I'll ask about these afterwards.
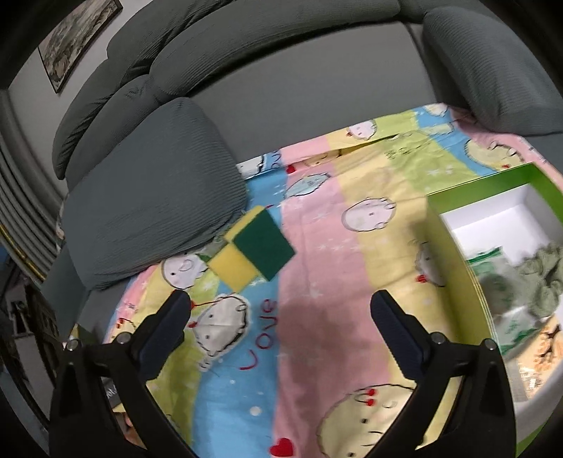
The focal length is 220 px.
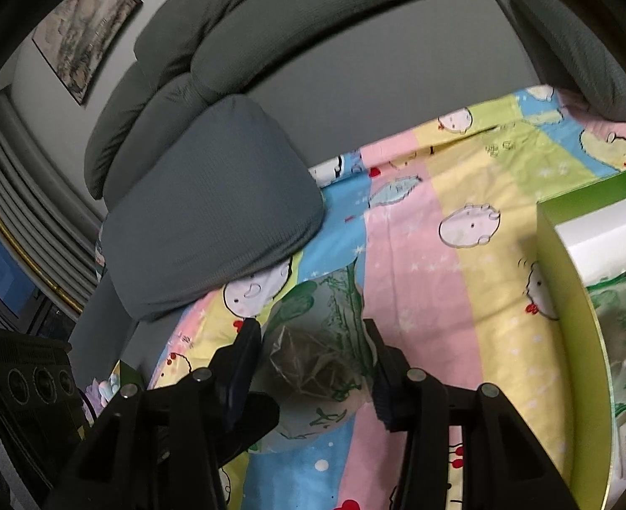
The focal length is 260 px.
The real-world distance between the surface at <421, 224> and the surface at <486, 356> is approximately 197 mm.
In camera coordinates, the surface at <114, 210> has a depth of 606 mm.
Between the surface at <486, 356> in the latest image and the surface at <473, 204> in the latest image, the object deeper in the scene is the surface at <473, 204> in the latest image.
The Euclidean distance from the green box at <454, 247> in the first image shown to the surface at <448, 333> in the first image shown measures 86 mm.
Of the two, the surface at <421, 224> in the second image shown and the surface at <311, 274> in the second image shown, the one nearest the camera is the surface at <421, 224> in the second image shown.
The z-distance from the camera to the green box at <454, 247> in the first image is 136 mm.
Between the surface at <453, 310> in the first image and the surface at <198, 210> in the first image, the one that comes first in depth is the surface at <453, 310> in the first image.
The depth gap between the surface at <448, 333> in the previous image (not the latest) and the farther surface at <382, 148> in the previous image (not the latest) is 262 mm.
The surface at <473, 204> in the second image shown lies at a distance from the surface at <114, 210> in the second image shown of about 879 mm.
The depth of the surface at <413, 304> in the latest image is 247 mm.
